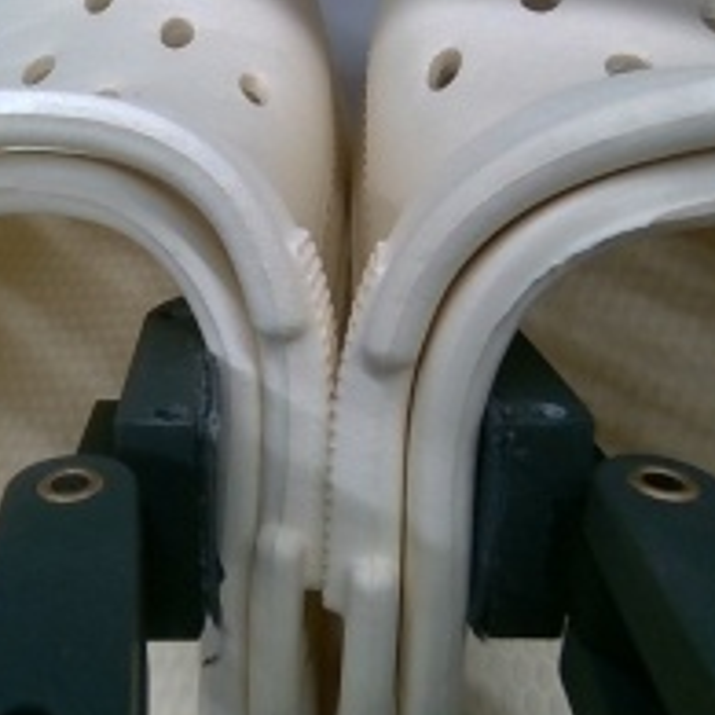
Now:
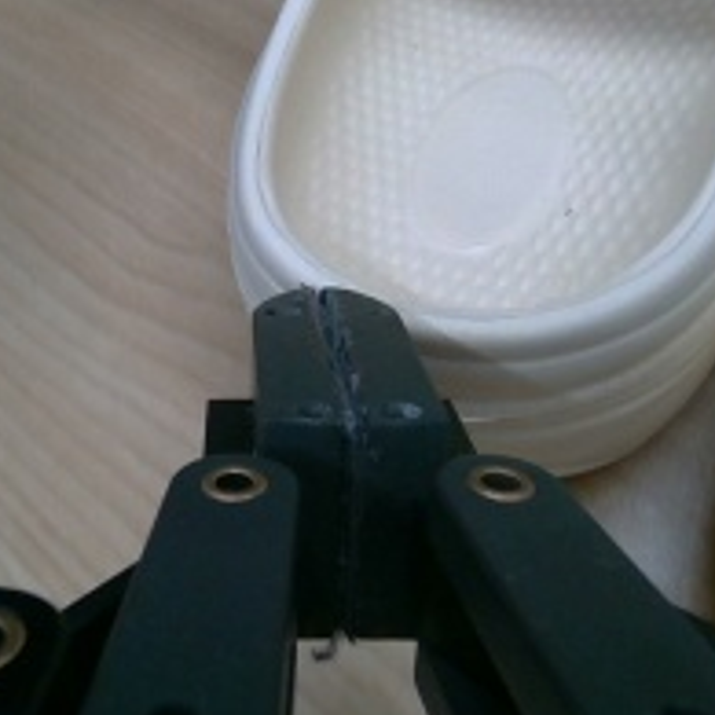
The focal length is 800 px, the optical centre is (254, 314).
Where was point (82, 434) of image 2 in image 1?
out of view
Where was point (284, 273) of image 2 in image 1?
hidden
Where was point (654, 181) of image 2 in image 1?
hidden
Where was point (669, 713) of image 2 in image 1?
on the gripper
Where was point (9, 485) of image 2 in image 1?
out of view
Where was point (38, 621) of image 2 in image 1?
on the gripper
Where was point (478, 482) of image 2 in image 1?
on the gripper
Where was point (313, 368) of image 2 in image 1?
on the gripper
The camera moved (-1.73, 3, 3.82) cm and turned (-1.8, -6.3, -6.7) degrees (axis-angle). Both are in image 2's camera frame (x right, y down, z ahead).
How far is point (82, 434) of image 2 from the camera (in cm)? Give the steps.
In image 1: out of view, so can't triangulate
Depth ≈ 17.3 cm
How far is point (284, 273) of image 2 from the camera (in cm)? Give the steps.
In image 1: hidden, so can't triangulate
Depth ≈ 12.0 cm
